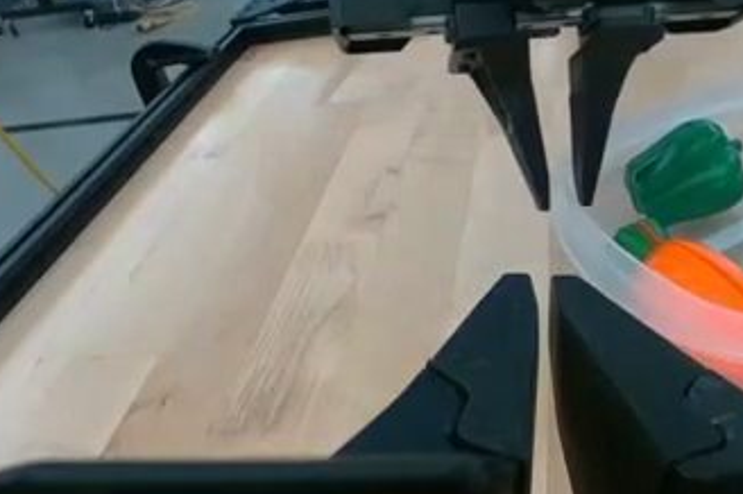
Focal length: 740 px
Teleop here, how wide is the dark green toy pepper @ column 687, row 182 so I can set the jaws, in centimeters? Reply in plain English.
Just about 5.6 cm.
